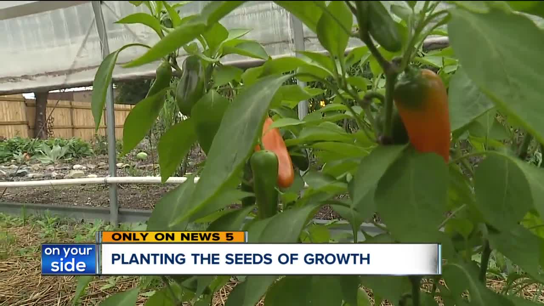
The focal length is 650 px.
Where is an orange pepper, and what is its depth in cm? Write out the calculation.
Position in the image: (279, 151)
Opposite edges: (265, 119), (290, 185)
Apparent size = √((290 - 265)² + (185 - 119)²) = 71 px
True size ≈ 8.7 cm
Distance from the camera = focal length · true size / apparent size = 650 · 8.7 / 71 = 79.6 cm
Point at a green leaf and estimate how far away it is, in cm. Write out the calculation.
Position in the image: (235, 139)
Opposite edges: (180, 221), (274, 75)
Apparent size = √((274 - 180)² + (221 - 75)²) = 174 px
True size ≈ 15.0 cm
Distance from the camera = focal length · true size / apparent size = 650 · 15.0 / 174 = 56.0 cm
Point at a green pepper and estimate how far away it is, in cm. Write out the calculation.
Position in the image: (265, 182)
Opposite edges: (263, 149), (267, 217)
Apparent size = √((267 - 263)² + (217 - 149)²) = 68 px
True size ≈ 7.7 cm
Distance from the camera = focal length · true size / apparent size = 650 · 7.7 / 68 = 73.6 cm
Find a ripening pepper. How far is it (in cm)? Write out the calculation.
Position in the image: (423, 110)
Opposite edges: (411, 66), (446, 162)
Apparent size = √((446 - 411)² + (162 - 66)²) = 102 px
True size ≈ 9.2 cm
Distance from the camera = focal length · true size / apparent size = 650 · 9.2 / 102 = 58.6 cm
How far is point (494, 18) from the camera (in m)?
0.512
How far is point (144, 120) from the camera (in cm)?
79.0
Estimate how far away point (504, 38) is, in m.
0.501
